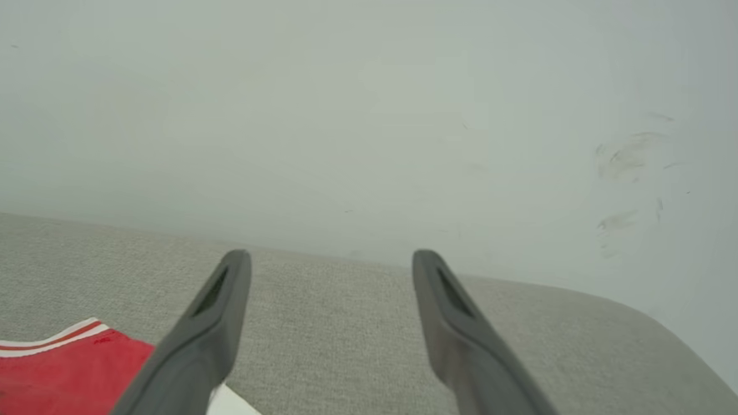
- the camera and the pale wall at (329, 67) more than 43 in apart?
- No.
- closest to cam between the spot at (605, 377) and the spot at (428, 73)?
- The spot at (605, 377).
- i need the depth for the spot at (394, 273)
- Approximately 16.4 in.
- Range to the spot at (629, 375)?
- Approximately 12.7 in.
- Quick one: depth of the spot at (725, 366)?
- Approximately 27.2 in.
